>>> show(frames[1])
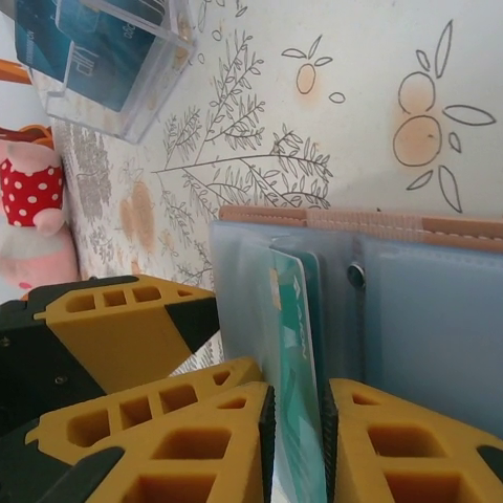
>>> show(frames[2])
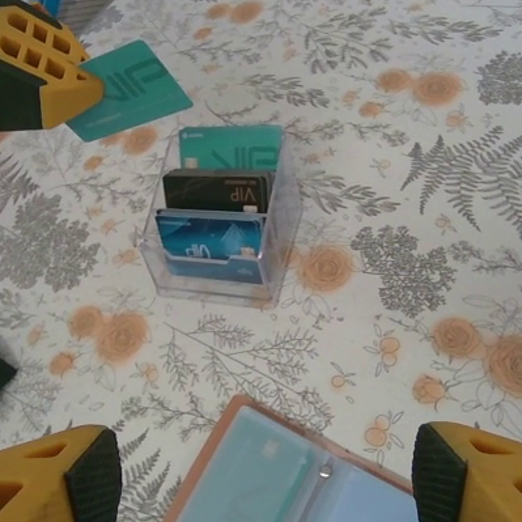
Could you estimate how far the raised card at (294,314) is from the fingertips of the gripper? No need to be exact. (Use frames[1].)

1 inch

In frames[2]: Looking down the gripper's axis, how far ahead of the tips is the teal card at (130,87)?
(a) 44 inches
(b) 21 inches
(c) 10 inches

c

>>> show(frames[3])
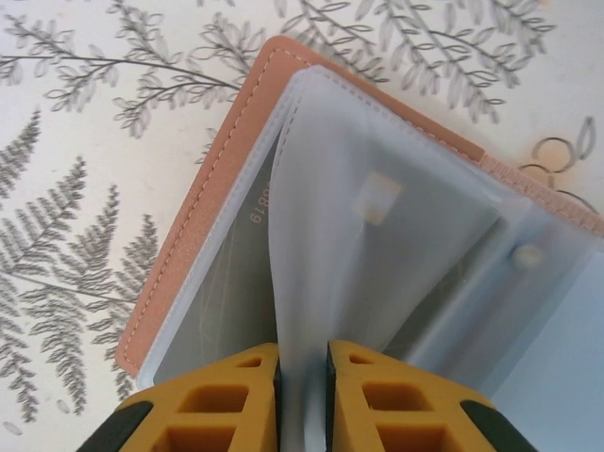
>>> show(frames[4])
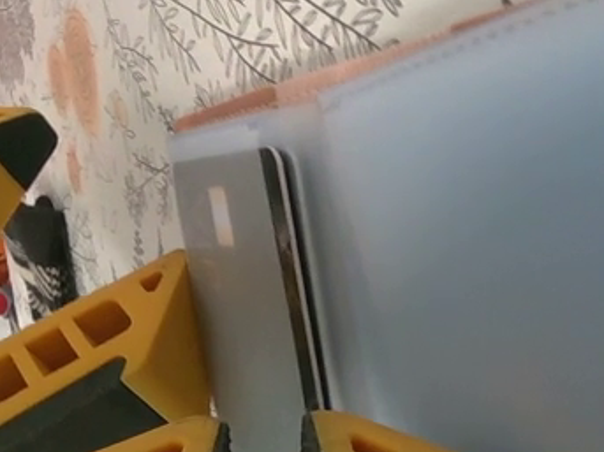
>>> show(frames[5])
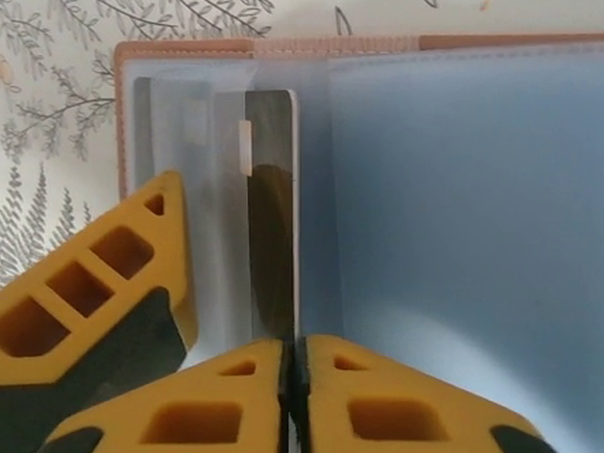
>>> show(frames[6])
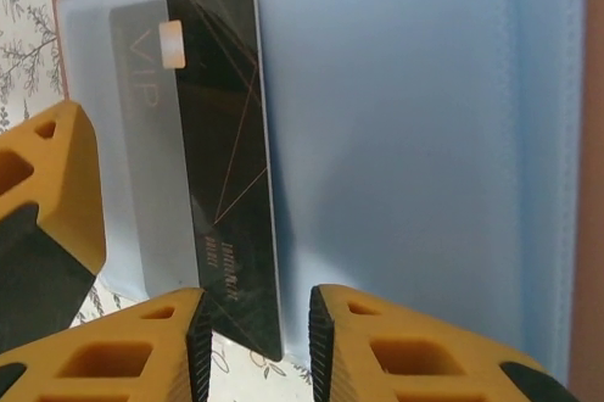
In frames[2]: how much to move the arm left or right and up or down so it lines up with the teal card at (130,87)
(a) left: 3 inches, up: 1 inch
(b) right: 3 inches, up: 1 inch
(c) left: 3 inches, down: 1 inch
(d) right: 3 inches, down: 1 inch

a

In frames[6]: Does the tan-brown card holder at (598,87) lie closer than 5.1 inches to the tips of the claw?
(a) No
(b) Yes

b

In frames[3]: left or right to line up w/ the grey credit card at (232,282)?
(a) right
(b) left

b

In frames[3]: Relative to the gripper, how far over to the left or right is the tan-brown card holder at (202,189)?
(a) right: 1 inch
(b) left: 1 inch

b

